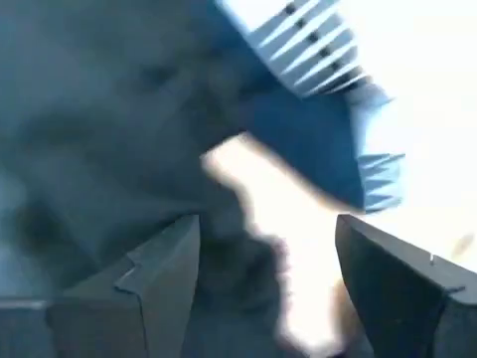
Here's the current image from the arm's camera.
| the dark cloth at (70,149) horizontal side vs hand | left |
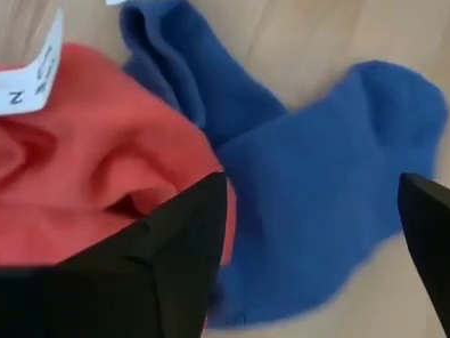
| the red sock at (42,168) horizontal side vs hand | left |
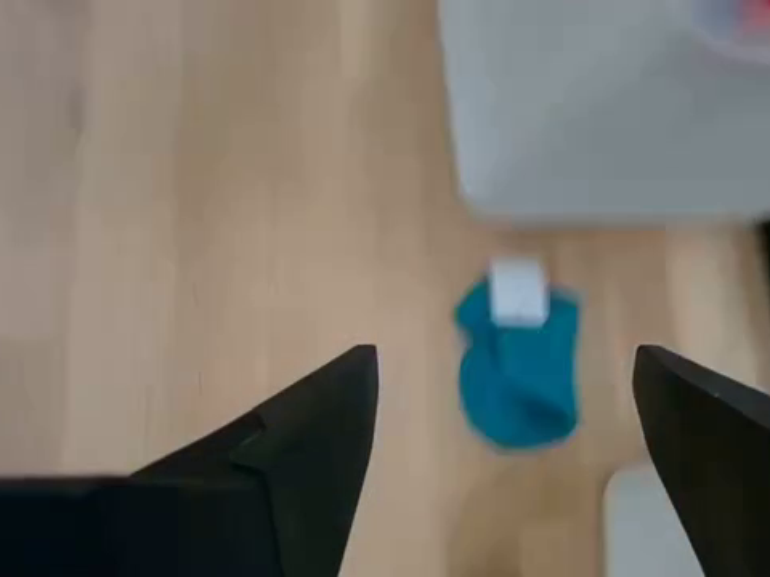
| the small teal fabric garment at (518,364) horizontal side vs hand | right |
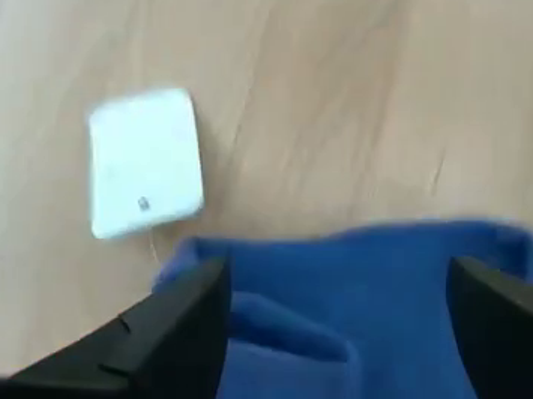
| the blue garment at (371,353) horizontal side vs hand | right |
